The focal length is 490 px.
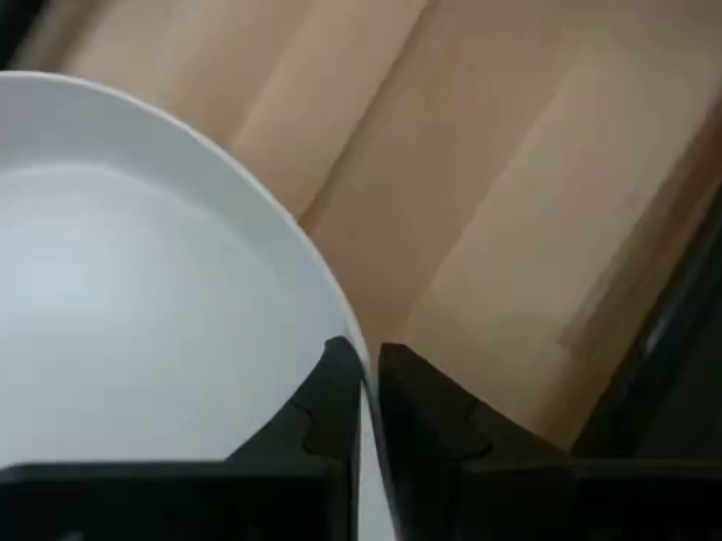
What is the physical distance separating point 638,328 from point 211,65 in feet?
0.592

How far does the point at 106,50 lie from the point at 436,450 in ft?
0.680

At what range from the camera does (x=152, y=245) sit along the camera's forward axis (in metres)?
0.158

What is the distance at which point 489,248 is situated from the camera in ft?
0.562

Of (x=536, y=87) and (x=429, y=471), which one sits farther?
(x=536, y=87)

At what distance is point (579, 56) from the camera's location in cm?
17.5

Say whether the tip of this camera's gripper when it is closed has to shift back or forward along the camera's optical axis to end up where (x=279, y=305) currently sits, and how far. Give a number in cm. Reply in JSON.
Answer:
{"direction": "forward", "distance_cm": 3.7}

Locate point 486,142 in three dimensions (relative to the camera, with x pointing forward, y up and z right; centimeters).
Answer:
(17.5, 4.5, 4.4)

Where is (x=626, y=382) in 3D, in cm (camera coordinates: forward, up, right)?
(15.8, -3.5, 8.3)

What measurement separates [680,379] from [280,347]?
0.411 feet

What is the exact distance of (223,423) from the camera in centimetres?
14.9

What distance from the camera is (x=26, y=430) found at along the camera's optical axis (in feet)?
0.523

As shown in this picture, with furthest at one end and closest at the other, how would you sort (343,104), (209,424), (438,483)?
(343,104) → (209,424) → (438,483)

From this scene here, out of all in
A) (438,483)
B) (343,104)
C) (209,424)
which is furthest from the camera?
(343,104)

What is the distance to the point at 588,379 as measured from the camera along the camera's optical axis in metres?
0.164

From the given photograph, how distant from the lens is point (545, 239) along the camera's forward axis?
0.557 feet

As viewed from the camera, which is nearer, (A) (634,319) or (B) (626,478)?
(B) (626,478)

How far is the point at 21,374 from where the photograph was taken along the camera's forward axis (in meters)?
0.161

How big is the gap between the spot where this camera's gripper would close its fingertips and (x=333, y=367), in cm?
2.3

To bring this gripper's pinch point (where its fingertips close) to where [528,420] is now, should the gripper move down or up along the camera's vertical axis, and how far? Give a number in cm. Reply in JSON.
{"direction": "down", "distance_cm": 2.9}

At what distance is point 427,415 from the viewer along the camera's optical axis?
0.071m

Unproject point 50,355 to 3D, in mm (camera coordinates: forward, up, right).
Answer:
(160, -30, -108)

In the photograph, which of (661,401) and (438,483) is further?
(661,401)

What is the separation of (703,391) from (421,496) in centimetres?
13.1

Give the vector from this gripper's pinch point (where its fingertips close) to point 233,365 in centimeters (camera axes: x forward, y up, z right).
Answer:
(4.2, -1.0, -4.2)

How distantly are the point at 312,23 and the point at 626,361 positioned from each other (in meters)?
0.163

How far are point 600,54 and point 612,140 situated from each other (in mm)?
31
